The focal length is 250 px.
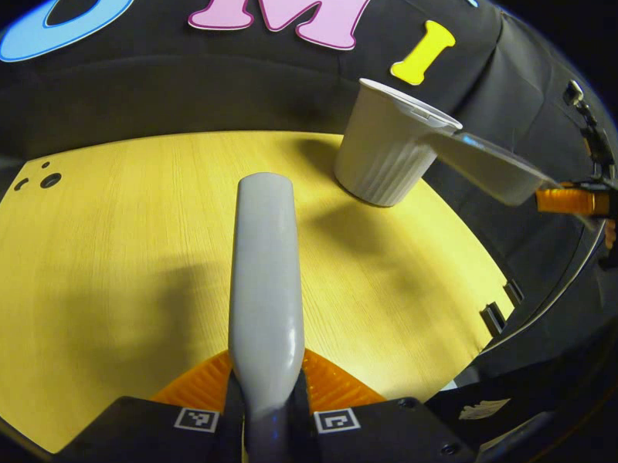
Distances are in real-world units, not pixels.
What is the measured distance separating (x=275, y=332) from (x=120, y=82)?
0.55 metres

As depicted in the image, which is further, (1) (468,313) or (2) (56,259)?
(1) (468,313)

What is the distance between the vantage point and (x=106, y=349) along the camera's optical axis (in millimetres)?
174

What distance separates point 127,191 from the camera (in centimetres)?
33.4

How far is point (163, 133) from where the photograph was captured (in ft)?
1.53

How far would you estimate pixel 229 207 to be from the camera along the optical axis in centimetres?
38.1

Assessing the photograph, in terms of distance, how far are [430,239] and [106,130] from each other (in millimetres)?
776

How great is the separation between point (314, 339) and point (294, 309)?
0.19 metres

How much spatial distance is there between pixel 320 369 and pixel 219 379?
5.2 centimetres

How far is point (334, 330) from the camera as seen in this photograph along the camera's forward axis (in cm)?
29.1

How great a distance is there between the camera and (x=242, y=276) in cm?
11.8

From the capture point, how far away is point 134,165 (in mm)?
380

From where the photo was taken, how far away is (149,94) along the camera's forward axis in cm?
35.7

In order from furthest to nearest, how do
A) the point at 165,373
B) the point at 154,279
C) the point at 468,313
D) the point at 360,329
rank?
the point at 468,313 → the point at 360,329 → the point at 154,279 → the point at 165,373

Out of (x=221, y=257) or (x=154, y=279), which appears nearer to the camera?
(x=154, y=279)

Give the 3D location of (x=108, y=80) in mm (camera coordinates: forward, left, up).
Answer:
(268, 364, 345)

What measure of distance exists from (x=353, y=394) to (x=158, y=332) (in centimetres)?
23.3

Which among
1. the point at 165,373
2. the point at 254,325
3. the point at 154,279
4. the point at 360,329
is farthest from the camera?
the point at 360,329

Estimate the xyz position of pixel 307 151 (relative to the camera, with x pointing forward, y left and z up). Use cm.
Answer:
(58.9, -0.1, 22.6)

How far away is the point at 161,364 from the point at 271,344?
0.19 meters

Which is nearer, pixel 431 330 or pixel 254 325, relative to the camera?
pixel 254 325

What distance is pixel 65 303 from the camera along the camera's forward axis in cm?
18.1

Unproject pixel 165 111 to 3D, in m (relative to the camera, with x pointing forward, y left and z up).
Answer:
(0.418, 0.301, 0.309)
